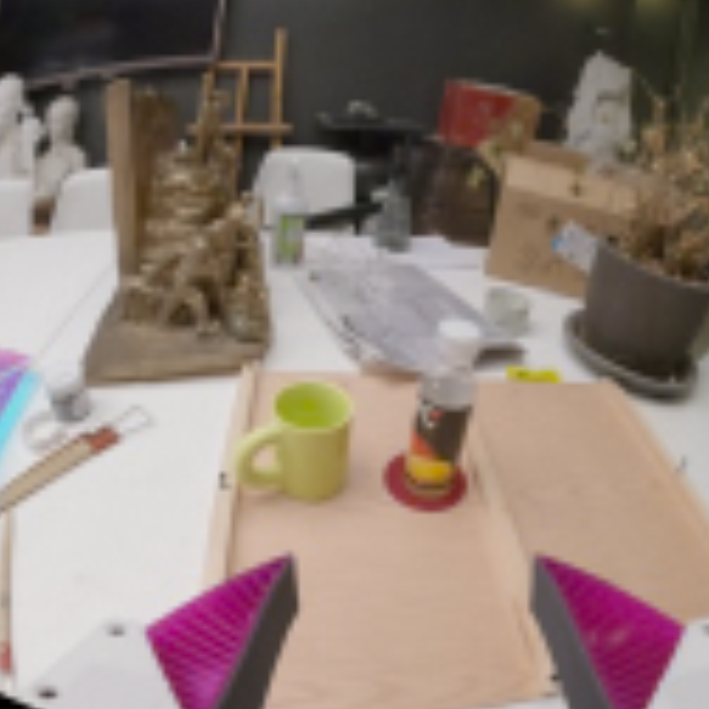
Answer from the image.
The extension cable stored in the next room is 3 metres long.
### How far into the scene is the tan placemat near (419, 571), counting from the camera? (Unit: mm)
Somewhere near 417mm.

### what is distance of the spot near (436, 441) to the camera
(Unit: mm)
The spot near (436, 441) sits about 452mm away.

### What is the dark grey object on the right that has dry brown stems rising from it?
It is a plant pot.

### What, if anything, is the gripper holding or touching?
Nothing.

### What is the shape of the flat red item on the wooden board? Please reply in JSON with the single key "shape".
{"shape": "round"}

### How far off is the yellow-green mug near (306, 441) from whoever took this picture? (Unit: mm)
It's roughly 436mm from the lens.

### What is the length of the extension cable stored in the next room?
The extension cable is 3 metres long.

